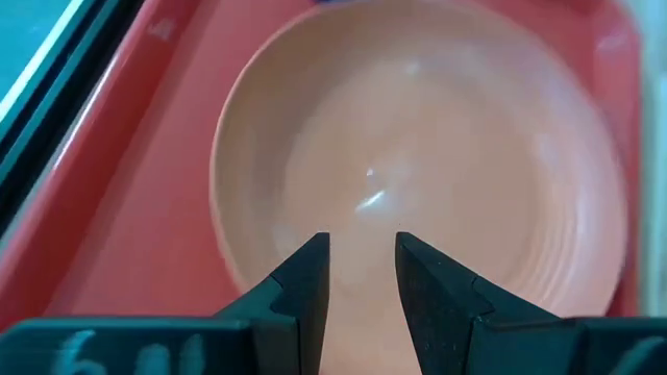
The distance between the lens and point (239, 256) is 19.2 cm.
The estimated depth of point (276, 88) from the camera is 20.7 cm.
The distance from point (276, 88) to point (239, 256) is 10.3 cm.
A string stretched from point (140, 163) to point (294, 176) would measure 9.7 cm.
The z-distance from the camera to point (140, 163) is 20.9 cm.
